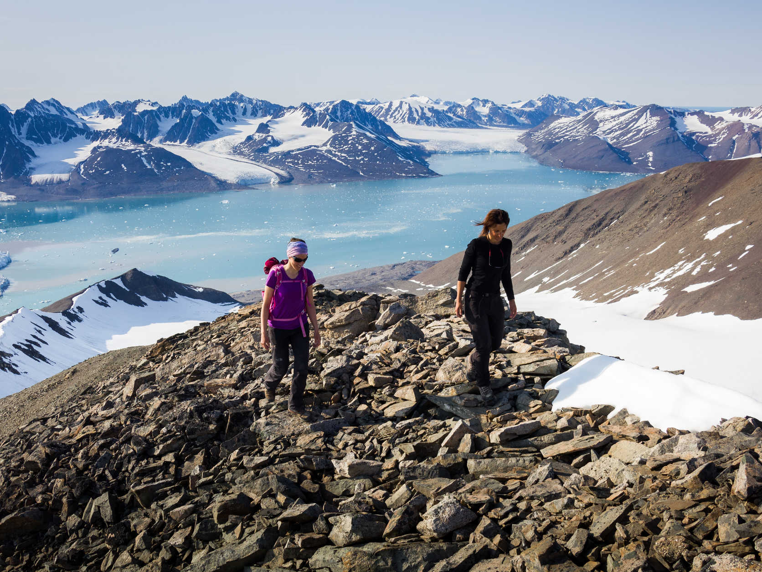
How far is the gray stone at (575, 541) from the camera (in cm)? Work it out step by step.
Edges: (587, 529), (570, 553)
Real size ≈ 22.3 cm
Size in the image = √((587 − 570)² + (553 − 529)²) = 29 px
Focal length ≈ 530 px
Depth = focal length × real size / size in the image = 530 × 22.3 / 29 = 407.6 cm
